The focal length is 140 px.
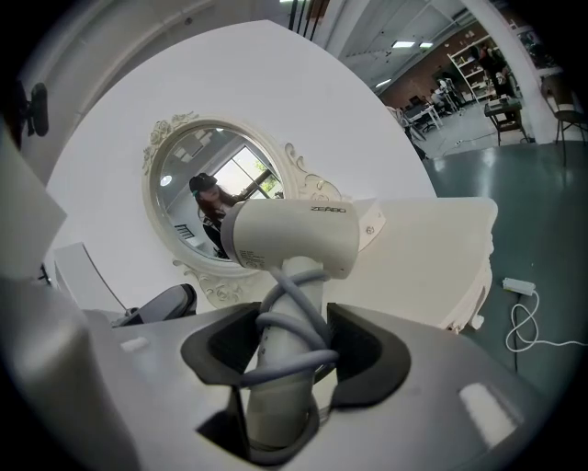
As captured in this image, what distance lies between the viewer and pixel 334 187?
47.1 cm

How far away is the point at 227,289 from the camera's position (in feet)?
1.533

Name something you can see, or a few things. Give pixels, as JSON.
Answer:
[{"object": "grey cord", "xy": [292, 324]}]

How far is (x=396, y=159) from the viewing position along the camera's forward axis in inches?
20.21

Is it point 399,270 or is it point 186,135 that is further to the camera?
point 186,135

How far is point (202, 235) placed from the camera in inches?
18.01

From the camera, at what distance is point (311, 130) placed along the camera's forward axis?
1.391 feet

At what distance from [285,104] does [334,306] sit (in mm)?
602

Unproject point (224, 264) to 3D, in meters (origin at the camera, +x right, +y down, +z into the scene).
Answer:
(-0.249, 0.110, 0.460)

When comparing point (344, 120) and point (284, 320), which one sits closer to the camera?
point (284, 320)

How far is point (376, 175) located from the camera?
0.497m

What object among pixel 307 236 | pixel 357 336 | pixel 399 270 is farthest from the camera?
pixel 399 270

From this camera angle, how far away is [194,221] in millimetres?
447

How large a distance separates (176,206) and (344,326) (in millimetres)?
613

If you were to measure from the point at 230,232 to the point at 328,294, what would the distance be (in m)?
0.345

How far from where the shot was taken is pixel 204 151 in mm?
414

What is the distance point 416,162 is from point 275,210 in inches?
34.35

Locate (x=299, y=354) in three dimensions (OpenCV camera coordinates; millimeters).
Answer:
(3, 73, 69)
